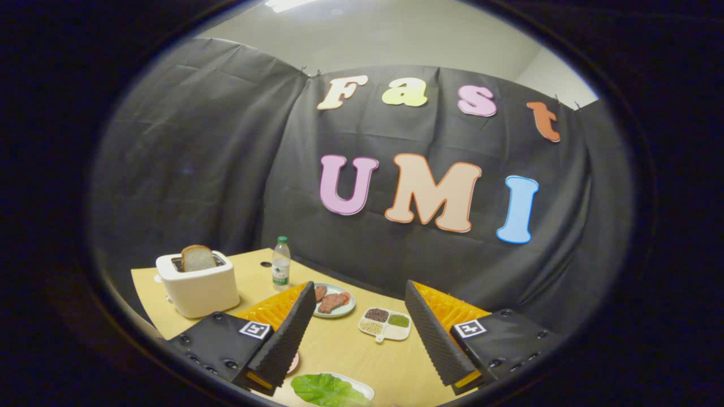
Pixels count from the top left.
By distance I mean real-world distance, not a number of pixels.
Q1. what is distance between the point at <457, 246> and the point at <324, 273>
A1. Close to 615 mm.

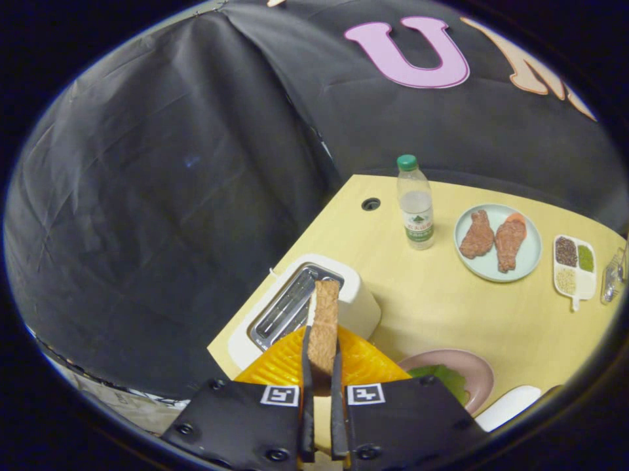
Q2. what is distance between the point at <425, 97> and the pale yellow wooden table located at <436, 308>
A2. Close to 548 mm.

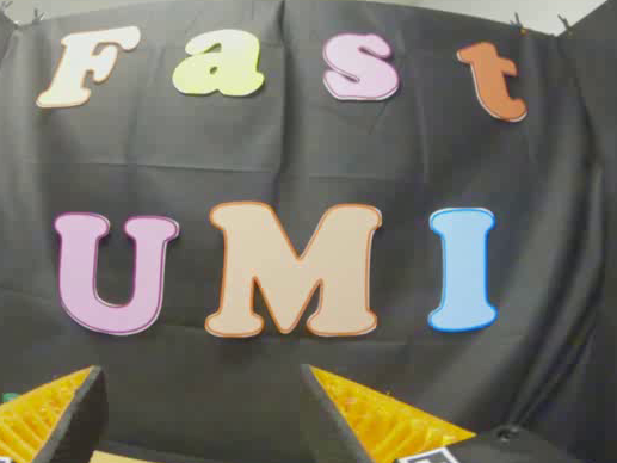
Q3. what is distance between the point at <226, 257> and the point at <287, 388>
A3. Close to 325 mm.

